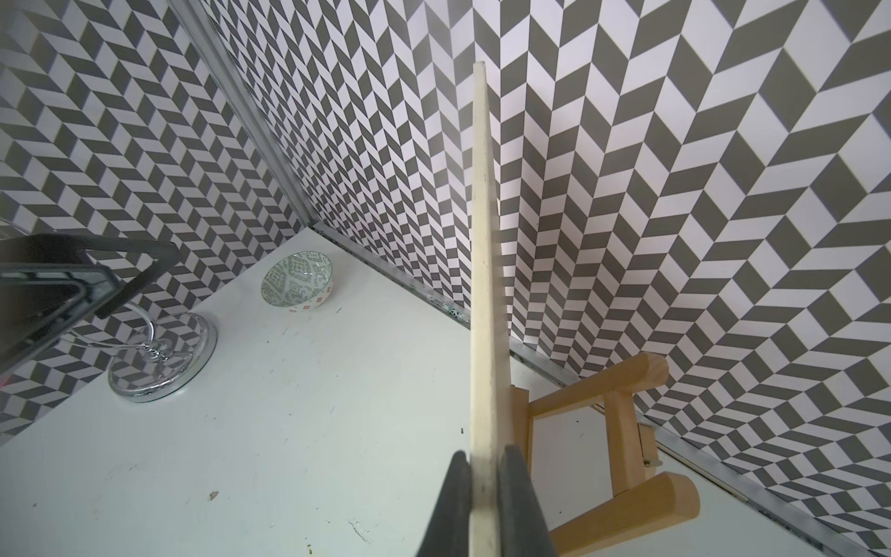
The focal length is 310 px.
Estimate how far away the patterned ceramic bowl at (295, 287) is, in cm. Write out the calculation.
Real size ≈ 13.0 cm
Edge pixels: (263, 280), (332, 280)
Size in pixels = 332 - 263 = 69 px
Distance = focal length × real size / size in pixels = 310 × 13.0 / 69 = 58.4 cm
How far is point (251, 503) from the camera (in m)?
0.394
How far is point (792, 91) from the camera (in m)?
0.168
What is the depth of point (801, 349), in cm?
25.1
